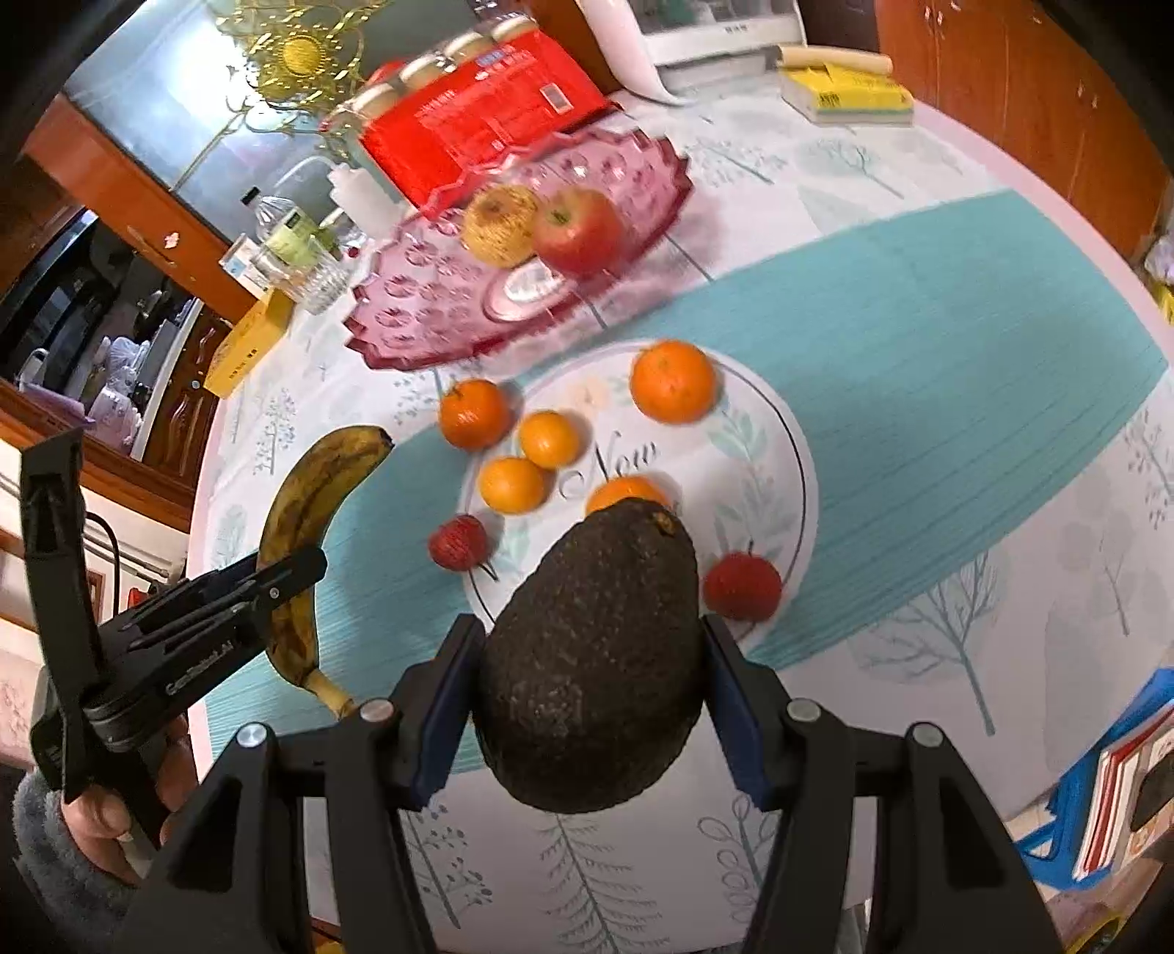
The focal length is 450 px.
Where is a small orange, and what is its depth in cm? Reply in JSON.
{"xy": [674, 379], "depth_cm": 21.4}
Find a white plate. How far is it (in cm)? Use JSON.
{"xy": [735, 472], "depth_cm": 22.1}
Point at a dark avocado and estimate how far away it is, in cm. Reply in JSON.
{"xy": [588, 684], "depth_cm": 8.6}
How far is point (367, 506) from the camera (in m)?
0.306
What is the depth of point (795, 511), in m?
0.203
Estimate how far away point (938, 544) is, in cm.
16.9
